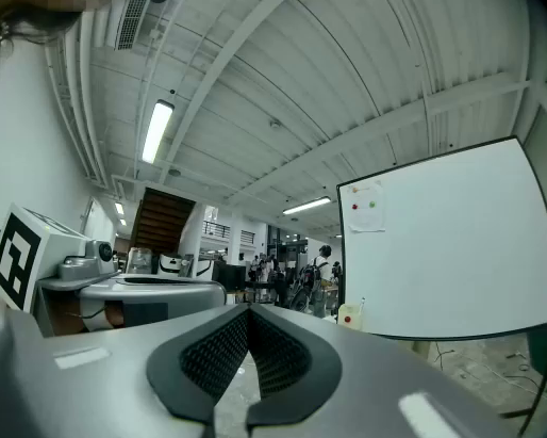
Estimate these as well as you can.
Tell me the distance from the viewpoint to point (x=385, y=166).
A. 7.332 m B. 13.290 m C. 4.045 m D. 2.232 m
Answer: D
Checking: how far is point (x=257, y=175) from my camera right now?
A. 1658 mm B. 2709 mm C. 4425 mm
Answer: B
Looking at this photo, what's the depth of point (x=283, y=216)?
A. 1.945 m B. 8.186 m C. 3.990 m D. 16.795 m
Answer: C
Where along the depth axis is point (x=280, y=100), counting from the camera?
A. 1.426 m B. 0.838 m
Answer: A
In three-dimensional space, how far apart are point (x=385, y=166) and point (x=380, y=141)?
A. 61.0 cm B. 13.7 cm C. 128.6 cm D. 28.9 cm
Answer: A
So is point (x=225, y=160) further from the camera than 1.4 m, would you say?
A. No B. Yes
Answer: B
